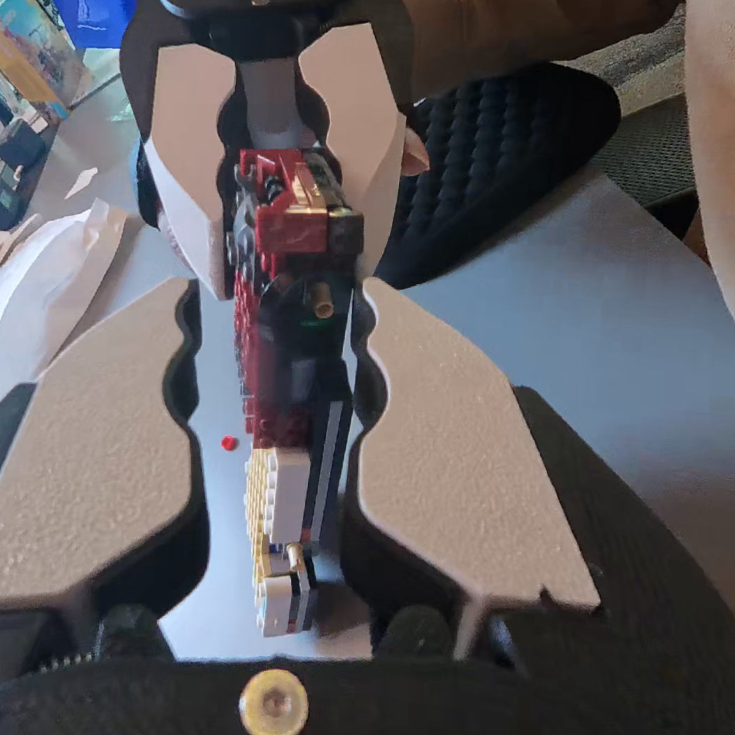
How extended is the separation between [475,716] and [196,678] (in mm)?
25

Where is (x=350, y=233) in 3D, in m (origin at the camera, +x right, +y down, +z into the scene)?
(-0.005, -0.031, 0.126)

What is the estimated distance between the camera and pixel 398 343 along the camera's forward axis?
106 mm

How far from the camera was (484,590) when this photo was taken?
6.9 centimetres

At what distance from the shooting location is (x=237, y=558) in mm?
268

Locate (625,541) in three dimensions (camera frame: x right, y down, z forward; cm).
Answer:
(3.0, 2.1, 7.7)

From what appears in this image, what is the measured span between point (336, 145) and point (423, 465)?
112 millimetres

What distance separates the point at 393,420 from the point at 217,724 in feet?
0.160

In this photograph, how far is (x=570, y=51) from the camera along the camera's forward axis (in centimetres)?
31.1

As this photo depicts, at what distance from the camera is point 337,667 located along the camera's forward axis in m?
0.055

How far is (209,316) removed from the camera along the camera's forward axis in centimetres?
37.5

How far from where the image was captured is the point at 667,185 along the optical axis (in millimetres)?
382

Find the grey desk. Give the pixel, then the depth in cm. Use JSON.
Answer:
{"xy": [551, 341], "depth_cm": 27.0}

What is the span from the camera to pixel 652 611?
2.76 inches
